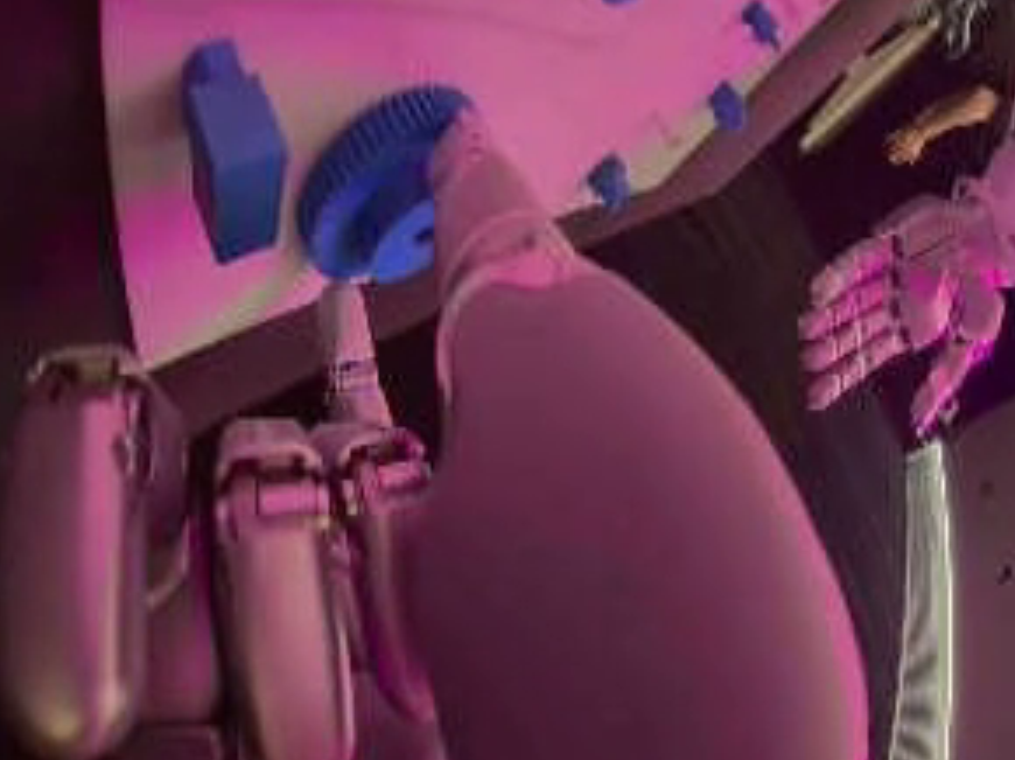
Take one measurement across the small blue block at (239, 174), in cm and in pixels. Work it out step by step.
Real size ≈ 3.1 cm
Endpoints: (219, 39), (252, 253)
Size in pixels = sqrt((252 - 219)^2 + (253 - 39)^2) = 217 px
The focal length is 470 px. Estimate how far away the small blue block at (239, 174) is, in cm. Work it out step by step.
Distance from the camera = focal length * real size / size in pixels = 470 * 3.1 / 217 = 6.7 cm
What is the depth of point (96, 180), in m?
0.079
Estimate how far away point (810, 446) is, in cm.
138.3
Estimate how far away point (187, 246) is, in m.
0.107
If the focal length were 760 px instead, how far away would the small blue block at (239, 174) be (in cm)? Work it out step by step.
Distance from the camera = focal length * real size / size in pixels = 760 * 3.1 / 217 = 10.9 cm
